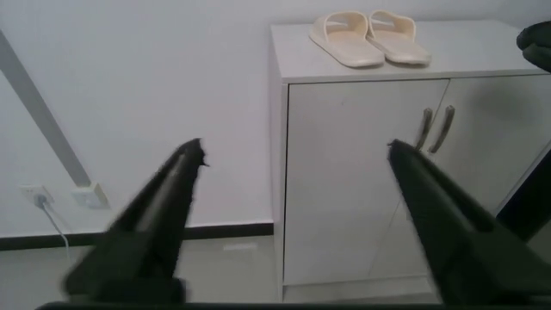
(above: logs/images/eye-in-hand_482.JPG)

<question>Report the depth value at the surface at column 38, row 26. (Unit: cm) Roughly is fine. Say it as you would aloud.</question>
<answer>forty-eight centimetres</answer>
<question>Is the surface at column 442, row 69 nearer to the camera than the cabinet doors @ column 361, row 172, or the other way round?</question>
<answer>the surface at column 442, row 69</answer>
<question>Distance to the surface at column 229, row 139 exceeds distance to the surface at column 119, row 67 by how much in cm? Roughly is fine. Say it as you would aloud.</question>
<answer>twelve centimetres</answer>
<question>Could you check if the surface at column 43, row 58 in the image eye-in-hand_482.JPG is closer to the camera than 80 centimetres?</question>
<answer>yes</answer>
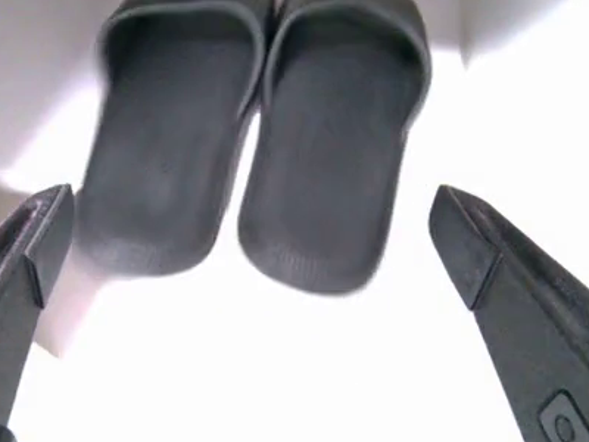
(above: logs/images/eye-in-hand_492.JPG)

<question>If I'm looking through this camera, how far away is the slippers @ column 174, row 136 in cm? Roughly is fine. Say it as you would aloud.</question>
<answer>nineteen centimetres</answer>
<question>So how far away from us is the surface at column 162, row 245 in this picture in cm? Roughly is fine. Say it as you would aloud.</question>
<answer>eighteen centimetres</answer>
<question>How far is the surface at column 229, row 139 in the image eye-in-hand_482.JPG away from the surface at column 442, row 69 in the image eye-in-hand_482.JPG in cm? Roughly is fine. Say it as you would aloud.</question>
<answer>forty-five centimetres</answer>
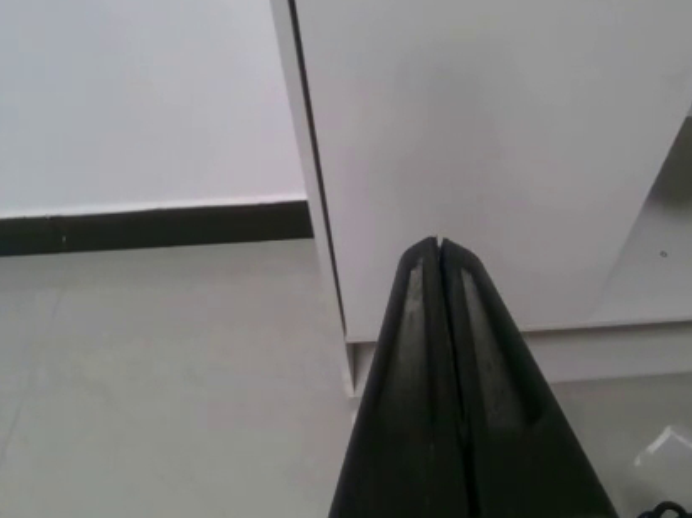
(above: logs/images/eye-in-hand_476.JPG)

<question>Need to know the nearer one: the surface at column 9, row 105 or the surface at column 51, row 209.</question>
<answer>the surface at column 9, row 105</answer>
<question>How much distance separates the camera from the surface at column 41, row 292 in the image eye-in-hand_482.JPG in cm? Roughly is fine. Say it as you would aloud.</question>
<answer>seventy-six centimetres</answer>
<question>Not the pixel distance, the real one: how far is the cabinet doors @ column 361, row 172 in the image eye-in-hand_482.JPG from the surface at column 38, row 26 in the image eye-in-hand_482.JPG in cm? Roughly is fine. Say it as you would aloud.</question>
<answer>sixty centimetres</answer>
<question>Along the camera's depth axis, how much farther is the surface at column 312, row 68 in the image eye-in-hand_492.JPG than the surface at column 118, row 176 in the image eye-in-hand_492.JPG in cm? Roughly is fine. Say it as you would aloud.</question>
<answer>three centimetres</answer>
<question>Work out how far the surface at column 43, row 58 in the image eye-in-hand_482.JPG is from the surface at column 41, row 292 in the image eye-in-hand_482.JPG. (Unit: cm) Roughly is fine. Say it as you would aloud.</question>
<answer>sixty-three centimetres</answer>
